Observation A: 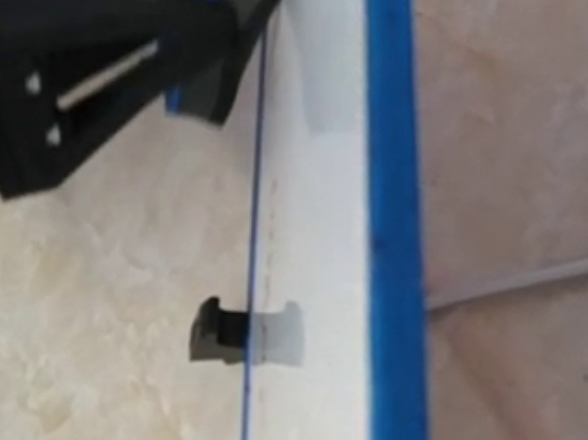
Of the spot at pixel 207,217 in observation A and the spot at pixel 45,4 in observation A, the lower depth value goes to the spot at pixel 45,4 in observation A.
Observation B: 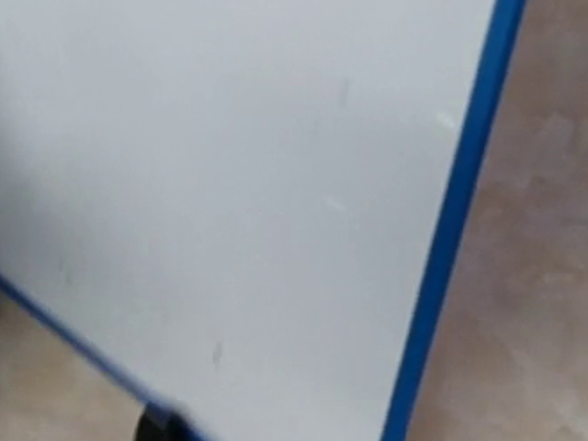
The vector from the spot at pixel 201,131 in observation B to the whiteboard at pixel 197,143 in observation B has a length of 0.5 cm.
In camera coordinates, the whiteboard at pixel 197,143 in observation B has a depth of 29.2 cm.
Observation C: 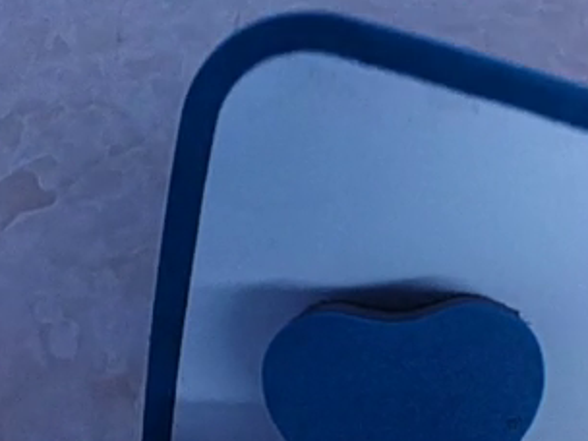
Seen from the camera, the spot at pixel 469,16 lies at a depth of 38.6 cm.
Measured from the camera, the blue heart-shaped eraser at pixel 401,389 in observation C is 8.8 cm away.
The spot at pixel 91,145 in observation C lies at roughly 32.5 cm from the camera.
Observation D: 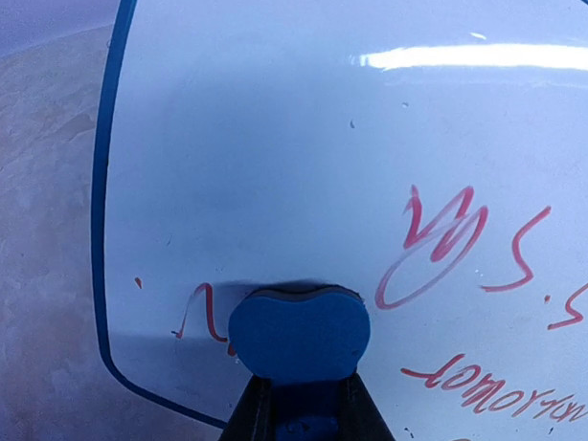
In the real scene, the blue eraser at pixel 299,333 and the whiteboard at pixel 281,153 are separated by 4.8 cm, point to point.
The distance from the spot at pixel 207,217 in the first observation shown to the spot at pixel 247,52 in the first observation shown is 9.5 cm.
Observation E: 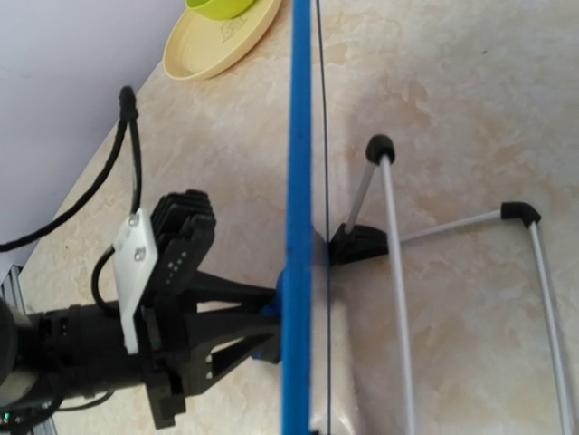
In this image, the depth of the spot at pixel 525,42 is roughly 30.9 cm.
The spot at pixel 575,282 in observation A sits 27.3 cm from the camera.
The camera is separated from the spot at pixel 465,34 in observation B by 21.9 cm.
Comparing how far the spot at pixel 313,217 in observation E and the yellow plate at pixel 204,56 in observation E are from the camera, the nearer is the spot at pixel 313,217 in observation E.
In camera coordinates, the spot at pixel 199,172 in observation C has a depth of 10.8 cm.
